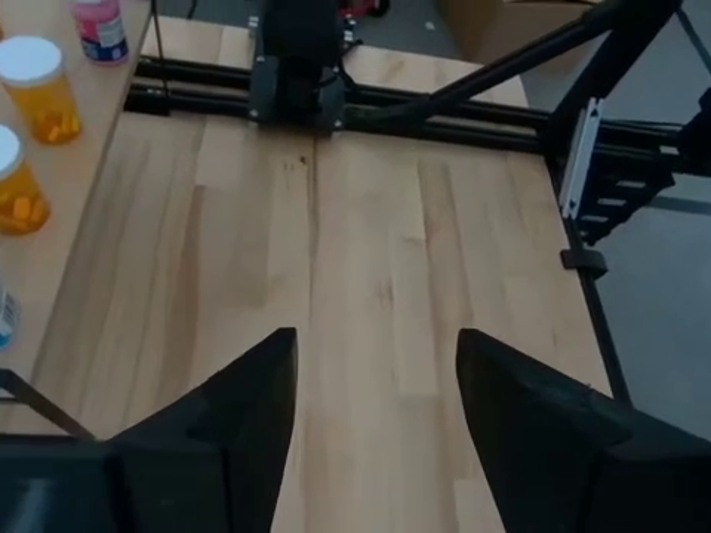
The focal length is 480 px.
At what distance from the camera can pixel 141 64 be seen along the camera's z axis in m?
0.614

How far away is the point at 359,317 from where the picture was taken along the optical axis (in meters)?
0.515

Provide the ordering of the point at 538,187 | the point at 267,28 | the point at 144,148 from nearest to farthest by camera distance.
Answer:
1. the point at 267,28
2. the point at 144,148
3. the point at 538,187

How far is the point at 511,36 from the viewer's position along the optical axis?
2.042 m

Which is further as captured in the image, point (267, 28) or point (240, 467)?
point (267, 28)

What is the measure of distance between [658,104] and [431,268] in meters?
2.501

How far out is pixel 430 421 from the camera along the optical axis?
0.474 metres

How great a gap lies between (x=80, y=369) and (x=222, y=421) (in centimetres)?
44.1

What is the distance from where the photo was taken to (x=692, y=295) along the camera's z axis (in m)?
1.767

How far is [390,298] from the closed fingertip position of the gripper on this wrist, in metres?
0.427

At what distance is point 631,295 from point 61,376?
5.853ft

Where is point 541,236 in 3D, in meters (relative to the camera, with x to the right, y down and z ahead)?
(0.240, -0.039, 0.628)

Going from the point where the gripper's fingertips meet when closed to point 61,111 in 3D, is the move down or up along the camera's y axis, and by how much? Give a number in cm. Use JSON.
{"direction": "up", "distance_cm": 13.7}

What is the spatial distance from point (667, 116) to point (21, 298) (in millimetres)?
2852

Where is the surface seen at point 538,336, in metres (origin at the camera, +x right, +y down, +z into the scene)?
(0.207, 0.080, 0.550)

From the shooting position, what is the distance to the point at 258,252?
529mm

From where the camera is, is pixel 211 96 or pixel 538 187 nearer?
pixel 211 96

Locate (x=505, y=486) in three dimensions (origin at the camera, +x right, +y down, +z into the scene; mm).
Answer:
(26, 38, 84)

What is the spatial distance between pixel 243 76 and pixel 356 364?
417 mm

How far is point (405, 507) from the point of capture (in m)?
0.430

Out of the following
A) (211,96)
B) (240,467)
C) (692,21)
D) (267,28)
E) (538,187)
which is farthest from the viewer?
(692,21)

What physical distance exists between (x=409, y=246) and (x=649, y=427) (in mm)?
514

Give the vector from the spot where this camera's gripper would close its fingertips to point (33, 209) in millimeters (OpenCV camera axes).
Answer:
(-228, -59, 210)

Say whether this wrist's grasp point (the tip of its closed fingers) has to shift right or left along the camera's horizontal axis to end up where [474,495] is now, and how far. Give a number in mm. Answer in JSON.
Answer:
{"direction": "right", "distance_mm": 105}

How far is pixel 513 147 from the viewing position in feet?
2.283

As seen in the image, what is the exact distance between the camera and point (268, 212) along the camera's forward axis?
560mm

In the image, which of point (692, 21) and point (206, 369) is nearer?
point (206, 369)
